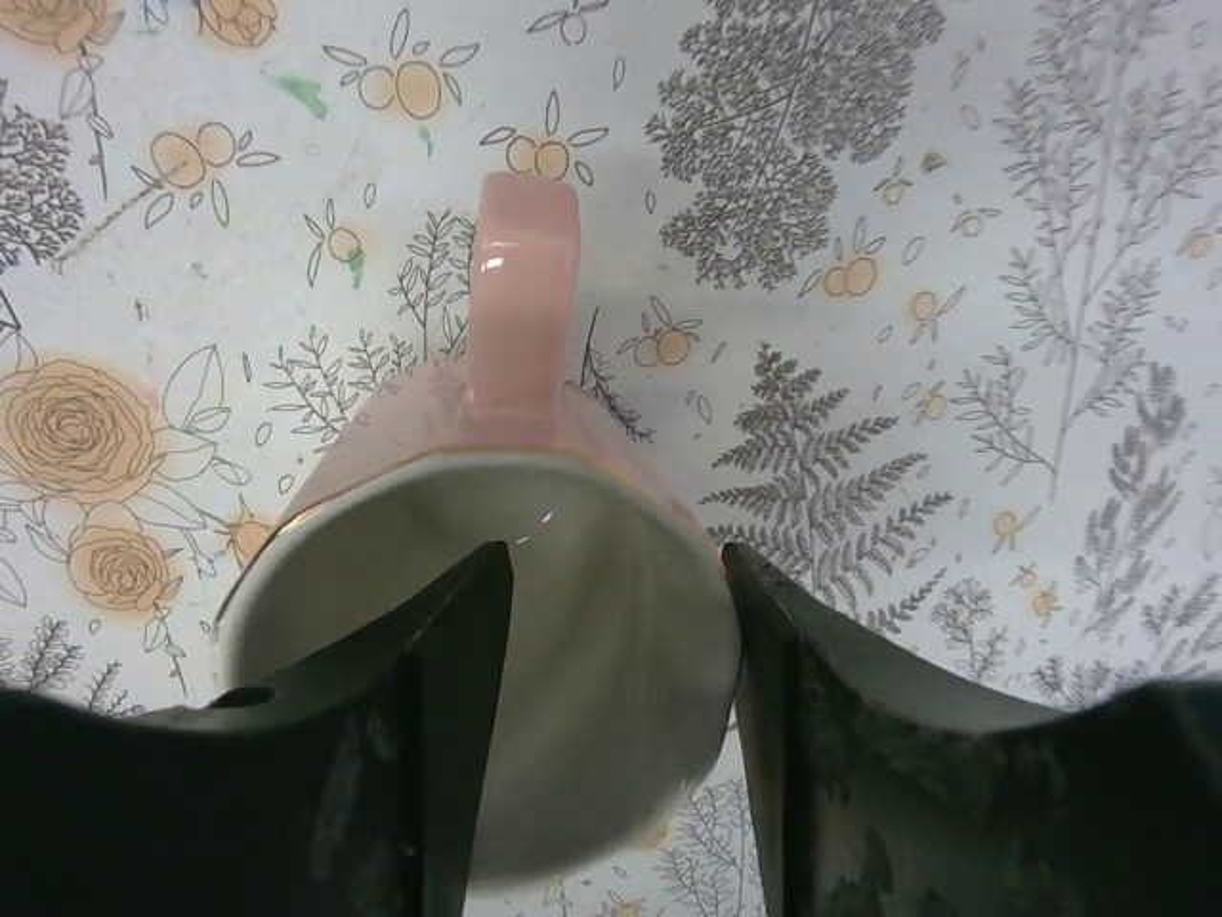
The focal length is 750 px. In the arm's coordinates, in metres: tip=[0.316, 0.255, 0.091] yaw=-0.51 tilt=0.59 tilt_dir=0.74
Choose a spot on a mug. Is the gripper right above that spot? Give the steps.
Mug: at (472, 449)
Where the gripper would land: (573, 483)
Gap right in the image ≈ -0.024 m
Gap up in the image ≈ 0.036 m
Image right, in the arm's axes = (cos(yaw), sin(yaw)) = (cos(-0.51), sin(-0.51)) = (0.873, -0.488)
Image up, in the arm's axes = (-sin(yaw), cos(yaw)) = (0.488, 0.873)
Move = gap right * image right + gap up * image up = -0.024 * (0.873, -0.488) + 0.036 * (0.488, 0.873) = (-0.003, 0.043) m
Goal = tip + move = (0.316, 0.255) + (-0.003, 0.043) = (0.313, 0.298) m
Distance to move = sqrt((-0.003)^2 + 0.043^2) = 0.043 m
Lined up (within 0.02 m)? 0.043 >= 0.02, so no
